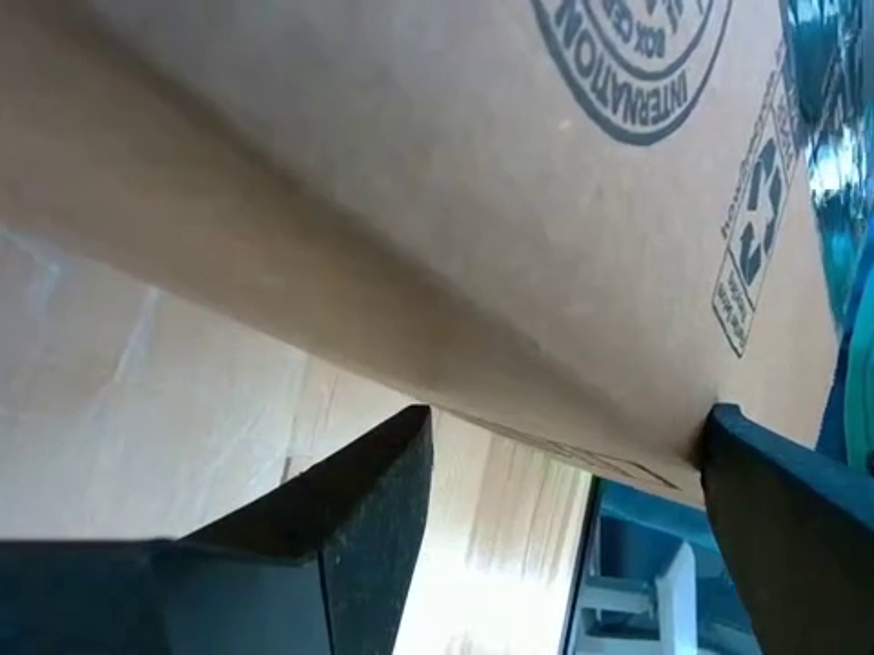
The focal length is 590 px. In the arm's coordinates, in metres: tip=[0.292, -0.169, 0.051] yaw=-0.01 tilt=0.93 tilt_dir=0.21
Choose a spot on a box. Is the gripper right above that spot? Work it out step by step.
Box: pixel (474, 190)
Going straight down, the gripper lands at: (547, 435)
Error right in the picture ≈ -0.044 m
Error up in the picture ≈ 0.042 m
Picture right, in the arm's axes = (cos(yaw), sin(yaw)) = (cos(-0.01), sin(-0.01)) = (1.000, -0.010)
Picture up, in the arm's axes = (-sin(yaw), cos(yaw)) = (0.010, 1.000)
Move = error right · picture right + error up · picture up = -0.044 · (1.000, -0.010) + 0.042 · (0.010, 1.000) = (-0.044, 0.042) m
New position = tip + move = (0.292, -0.169) + (-0.044, 0.042) = (0.248, -0.127) m
Distance to move = √((-0.044)² + 0.042²) = 0.061 m
Lined up (within 0.02 m)? 0.061 ≥ 0.02, so no
